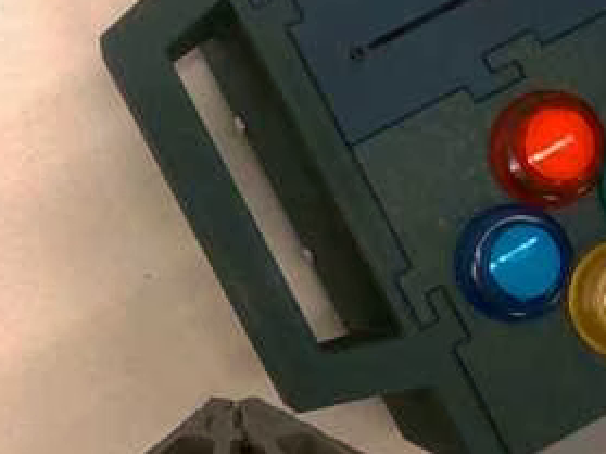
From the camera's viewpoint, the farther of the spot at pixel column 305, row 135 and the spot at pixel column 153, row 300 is the spot at pixel column 153, row 300.
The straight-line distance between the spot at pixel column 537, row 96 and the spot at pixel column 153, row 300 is 148 mm.
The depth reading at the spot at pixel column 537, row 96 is 272 mm.
